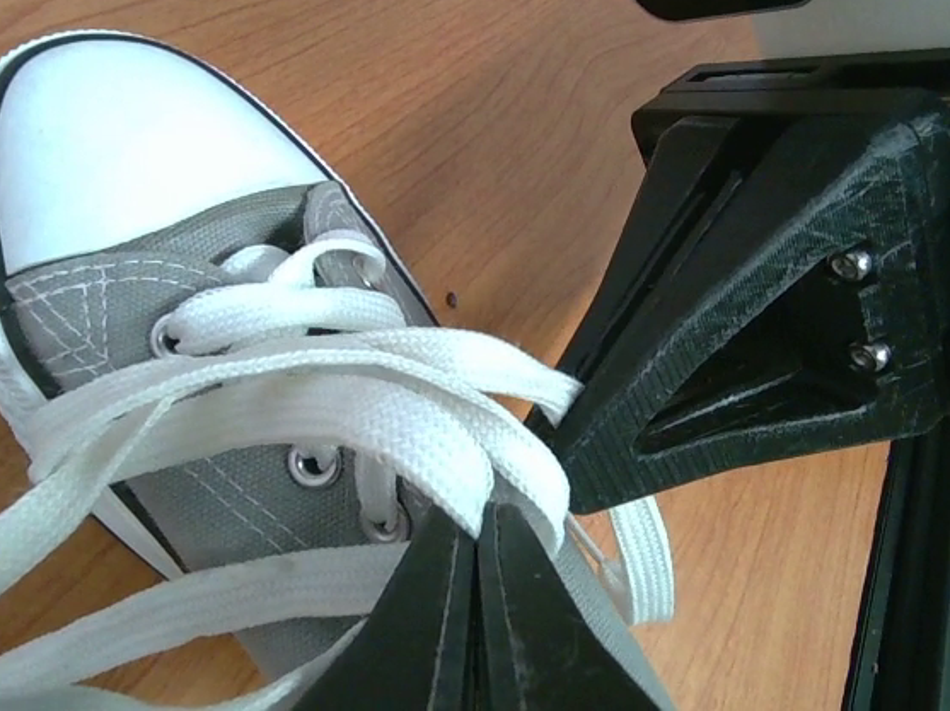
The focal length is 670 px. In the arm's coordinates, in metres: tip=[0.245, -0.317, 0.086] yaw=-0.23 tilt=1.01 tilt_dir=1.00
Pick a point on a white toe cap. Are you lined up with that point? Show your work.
White toe cap: at (121, 138)
Where the gripper would land if lowered straight down: (324, 590)
Error right in the picture ~ -0.062 m
Error up in the picture ~ 0.074 m
Picture right, in the arm's axes = (cos(yaw), sin(yaw)) = (cos(-0.23), sin(-0.23)) = (0.974, -0.228)
Picture up, in the arm's axes = (-sin(yaw), cos(yaw)) = (0.228, 0.974)
Move = error right * picture right + error up * picture up = -0.062 * (0.974, -0.228) + 0.074 * (0.228, 0.974) = (-0.044, 0.086) m
Target = tip + move = (0.245, -0.317) + (-0.044, 0.086) = (0.201, -0.231) m
Length of the move = sqrt((-0.044)**2 + 0.086**2) = 0.097 m
Lined up (within 0.02 m)? 0.097 >= 0.02, so no
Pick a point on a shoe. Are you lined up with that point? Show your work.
Shoe: at (215, 362)
Where the gripper would land if lowered straight down: (324, 590)
Error right in the picture ~ -0.038 m
Error up in the picture ~ 0.027 m
Picture right, in the arm's axes = (cos(yaw), sin(yaw)) = (cos(-0.23), sin(-0.23)) = (0.974, -0.228)
Picture up, in the arm's axes = (-sin(yaw), cos(yaw)) = (0.228, 0.974)
Move = error right * picture right + error up * picture up = -0.038 * (0.974, -0.228) + 0.027 * (0.228, 0.974) = (-0.031, 0.035) m
Target = tip + move = (0.245, -0.317) + (-0.031, 0.035) = (0.214, -0.282) m
Length of the move = sqrt((-0.031)**2 + 0.035**2) = 0.047 m
Lined up (within 0.02 m)? 0.047 >= 0.02, so no
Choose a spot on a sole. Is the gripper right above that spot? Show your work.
Sole: at (19, 396)
Where the gripper would land if lowered straight down: (324, 590)
Error right in the picture ~ -0.068 m
Error up in the picture ~ 0.025 m
Picture right, in the arm's axes = (cos(yaw), sin(yaw)) = (cos(-0.23), sin(-0.23)) = (0.974, -0.228)
Picture up, in the arm's axes = (-sin(yaw), cos(yaw)) = (0.228, 0.974)
Move = error right * picture right + error up * picture up = -0.068 * (0.974, -0.228) + 0.025 * (0.228, 0.974) = (-0.061, 0.040) m
Target = tip + move = (0.245, -0.317) + (-0.061, 0.040) = (0.184, -0.277) m
Length of the move = sqrt((-0.061)**2 + 0.040**2) = 0.073 m
Lined up (within 0.02 m)? 0.073 >= 0.02, so no
